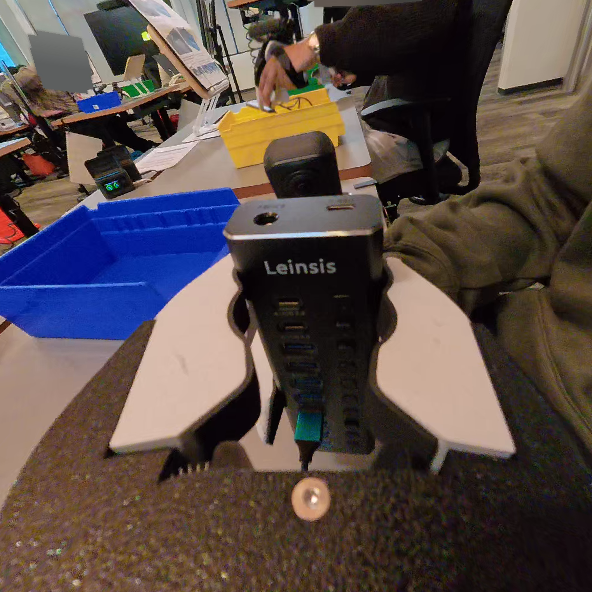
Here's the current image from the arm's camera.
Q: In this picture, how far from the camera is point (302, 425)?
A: roughly 0.164m
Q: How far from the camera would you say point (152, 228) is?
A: roughly 0.527m
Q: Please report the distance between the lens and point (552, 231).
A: roughly 0.291m
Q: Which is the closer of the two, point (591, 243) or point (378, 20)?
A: point (591, 243)
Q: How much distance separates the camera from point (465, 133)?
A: roughly 0.914m
